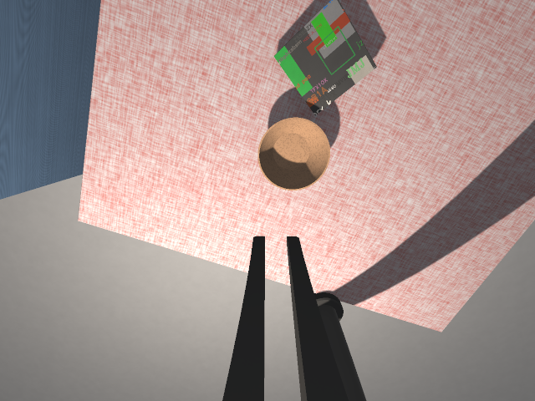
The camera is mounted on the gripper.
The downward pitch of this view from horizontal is 70 degrees.
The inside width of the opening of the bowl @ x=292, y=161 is 113 mm.
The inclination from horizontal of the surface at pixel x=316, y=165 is 63 degrees.
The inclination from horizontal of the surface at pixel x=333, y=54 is 11 degrees.
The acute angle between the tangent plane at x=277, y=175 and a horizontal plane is 62 degrees.
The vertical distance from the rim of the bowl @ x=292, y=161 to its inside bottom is 46 mm.
